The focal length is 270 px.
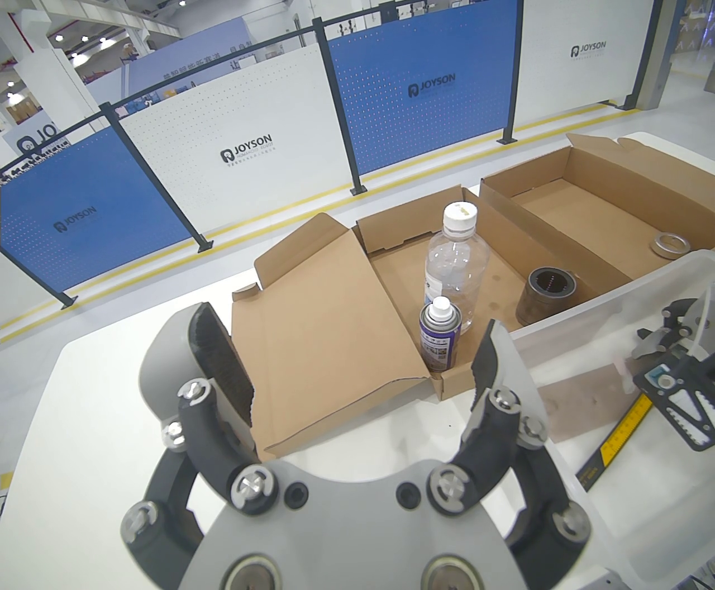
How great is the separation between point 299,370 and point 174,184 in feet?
7.76

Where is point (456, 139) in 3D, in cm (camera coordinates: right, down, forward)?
(93.1, -149.0, 232.5)

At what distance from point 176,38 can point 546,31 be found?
2.86 m

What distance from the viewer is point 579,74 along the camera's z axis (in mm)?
2089

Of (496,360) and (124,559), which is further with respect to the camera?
(124,559)

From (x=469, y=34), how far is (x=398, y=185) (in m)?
1.14

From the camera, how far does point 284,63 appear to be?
170.0 cm

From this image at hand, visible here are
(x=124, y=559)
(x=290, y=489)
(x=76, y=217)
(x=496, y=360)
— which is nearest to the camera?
(x=290, y=489)

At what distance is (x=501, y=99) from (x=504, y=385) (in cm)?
296.2

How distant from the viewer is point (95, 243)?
7.086 ft

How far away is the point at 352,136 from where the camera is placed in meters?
2.11

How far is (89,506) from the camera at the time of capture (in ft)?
1.08

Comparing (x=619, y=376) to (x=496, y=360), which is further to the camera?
(x=619, y=376)

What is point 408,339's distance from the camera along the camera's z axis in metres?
0.31

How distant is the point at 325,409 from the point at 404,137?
2.50m

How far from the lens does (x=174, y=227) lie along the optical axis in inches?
88.70

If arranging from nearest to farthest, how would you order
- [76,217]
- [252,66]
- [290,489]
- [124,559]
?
1. [290,489]
2. [124,559]
3. [252,66]
4. [76,217]

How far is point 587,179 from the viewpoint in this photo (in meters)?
0.48

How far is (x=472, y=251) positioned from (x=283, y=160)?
2257 mm

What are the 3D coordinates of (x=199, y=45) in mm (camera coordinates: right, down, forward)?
(-1114, -1899, 1791)

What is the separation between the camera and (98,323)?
6.941 ft

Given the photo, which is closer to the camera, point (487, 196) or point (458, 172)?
point (487, 196)

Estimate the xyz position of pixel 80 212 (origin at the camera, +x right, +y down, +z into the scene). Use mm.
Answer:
(-2138, -742, 1961)
